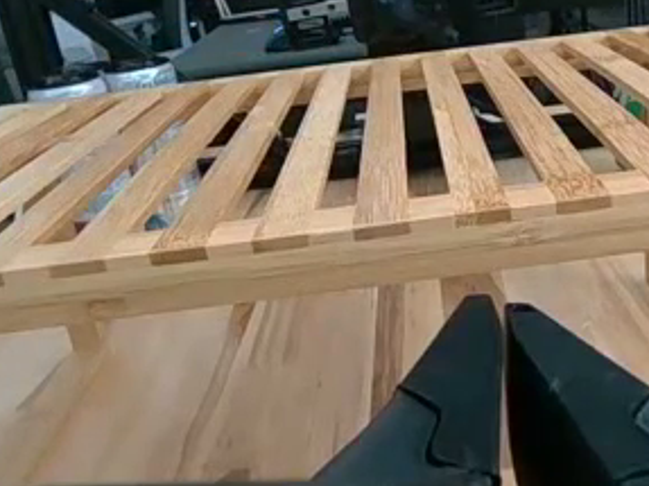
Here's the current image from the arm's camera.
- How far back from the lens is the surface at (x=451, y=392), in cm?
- 7.3 cm
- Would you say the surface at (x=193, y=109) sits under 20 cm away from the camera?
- no
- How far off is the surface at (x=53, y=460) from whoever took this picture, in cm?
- 41.5 cm
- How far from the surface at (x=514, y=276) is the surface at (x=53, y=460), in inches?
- 11.7 in
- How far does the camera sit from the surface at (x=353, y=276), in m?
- 0.199 m
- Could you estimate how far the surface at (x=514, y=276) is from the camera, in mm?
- 497 mm
